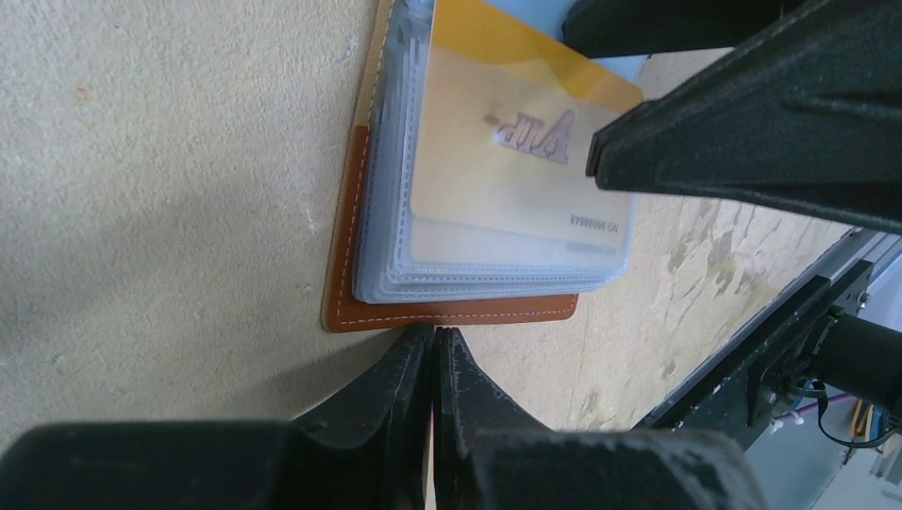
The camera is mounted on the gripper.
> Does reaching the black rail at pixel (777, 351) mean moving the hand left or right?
right
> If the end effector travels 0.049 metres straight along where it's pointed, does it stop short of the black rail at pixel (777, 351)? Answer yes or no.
yes
